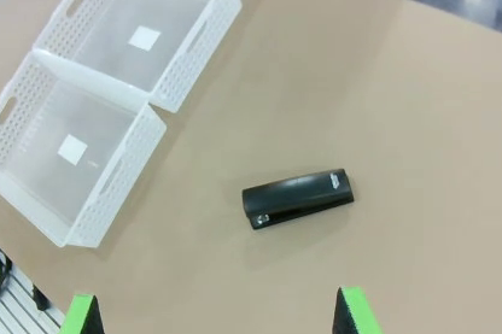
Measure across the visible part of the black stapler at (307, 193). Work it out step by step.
True size ≈ 11.3 cm
Edge pixels: (246, 210), (349, 182)
Size in the image = √((349 − 246)² + (210 − 182)²) = 107 px
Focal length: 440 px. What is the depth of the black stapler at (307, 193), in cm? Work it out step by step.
Depth = focal length × true size / size in the image = 440 × 11.3 / 107 = 46.5 cm
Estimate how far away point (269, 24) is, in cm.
58.3
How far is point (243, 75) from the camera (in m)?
0.572
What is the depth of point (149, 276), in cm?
53.2
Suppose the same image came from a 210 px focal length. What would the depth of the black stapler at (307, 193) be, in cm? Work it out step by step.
Depth = focal length × true size / size in the image = 210 × 11.3 / 107 = 22.2 cm
